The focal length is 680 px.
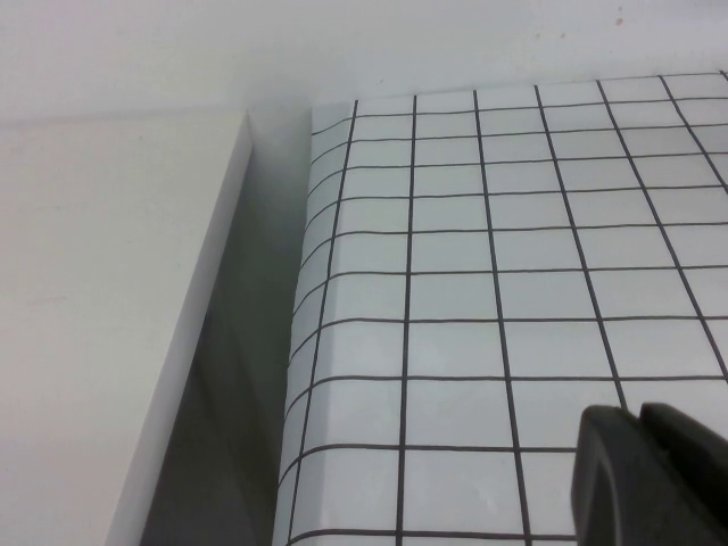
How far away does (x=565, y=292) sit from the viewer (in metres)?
0.351

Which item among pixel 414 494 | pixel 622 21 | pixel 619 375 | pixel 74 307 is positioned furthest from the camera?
pixel 622 21

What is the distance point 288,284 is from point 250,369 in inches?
4.70

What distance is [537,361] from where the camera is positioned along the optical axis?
31.8 cm

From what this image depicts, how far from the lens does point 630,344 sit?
0.321m

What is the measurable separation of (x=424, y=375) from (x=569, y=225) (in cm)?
14.4

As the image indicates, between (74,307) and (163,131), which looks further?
(163,131)

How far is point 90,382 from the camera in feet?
1.098

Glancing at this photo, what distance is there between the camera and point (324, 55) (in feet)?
1.811

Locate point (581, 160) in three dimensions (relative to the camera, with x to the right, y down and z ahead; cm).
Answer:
(14.7, -8.0, 45.9)

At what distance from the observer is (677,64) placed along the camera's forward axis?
55.4cm

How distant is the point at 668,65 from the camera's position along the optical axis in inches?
21.81

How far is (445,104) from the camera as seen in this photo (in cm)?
53.8

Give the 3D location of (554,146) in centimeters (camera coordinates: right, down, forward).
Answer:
(13.4, -9.4, 47.6)

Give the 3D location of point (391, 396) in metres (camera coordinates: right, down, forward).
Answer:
(0.014, 0.052, 0.310)

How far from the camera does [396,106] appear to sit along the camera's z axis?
1.774 ft

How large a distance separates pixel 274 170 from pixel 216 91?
8.2 cm

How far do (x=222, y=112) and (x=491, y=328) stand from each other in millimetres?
336

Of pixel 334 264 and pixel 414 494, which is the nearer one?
pixel 414 494

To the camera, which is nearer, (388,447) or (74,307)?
(388,447)

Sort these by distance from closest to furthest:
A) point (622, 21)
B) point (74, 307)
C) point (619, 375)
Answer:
point (619, 375) → point (74, 307) → point (622, 21)

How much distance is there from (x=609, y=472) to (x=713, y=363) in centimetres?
24.9

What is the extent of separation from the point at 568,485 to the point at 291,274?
442 millimetres
